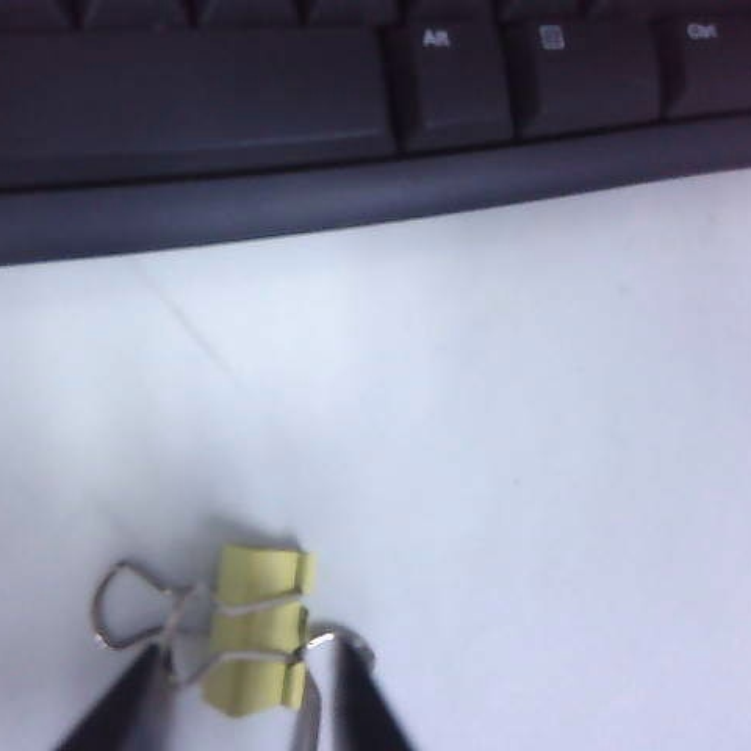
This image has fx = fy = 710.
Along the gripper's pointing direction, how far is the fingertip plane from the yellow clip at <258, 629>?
approximately 18 millimeters
